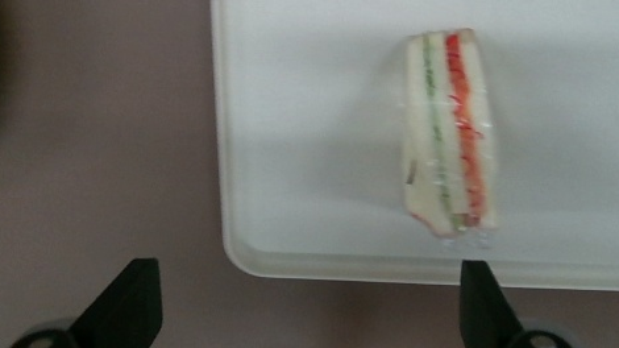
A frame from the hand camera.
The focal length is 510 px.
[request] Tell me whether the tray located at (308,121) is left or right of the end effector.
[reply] For the tray located at (308,121), it's left.
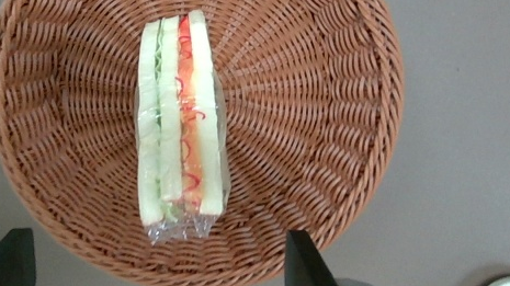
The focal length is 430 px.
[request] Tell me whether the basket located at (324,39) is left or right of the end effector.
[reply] For the basket located at (324,39), it's right.
